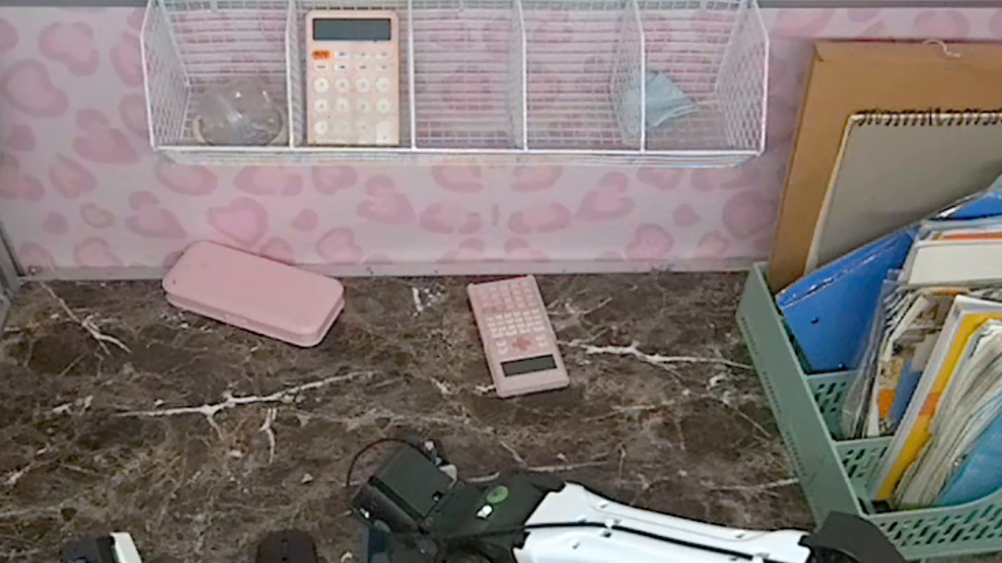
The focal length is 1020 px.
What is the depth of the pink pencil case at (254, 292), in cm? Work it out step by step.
Edge pixels: (167, 266), (341, 318)
Physical span ≈ 22.1 cm
Span in pixels = √((341 - 167)² + (318 - 266)²) = 182 px
Depth = focal length · physical span / span in pixels = 1020 · 22.1 / 182 = 123.9 cm
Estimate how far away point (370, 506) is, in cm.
74.3
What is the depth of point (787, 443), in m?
1.062
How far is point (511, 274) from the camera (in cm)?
122.4
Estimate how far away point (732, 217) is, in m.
1.221
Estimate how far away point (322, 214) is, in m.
1.211
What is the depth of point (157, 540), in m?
1.005
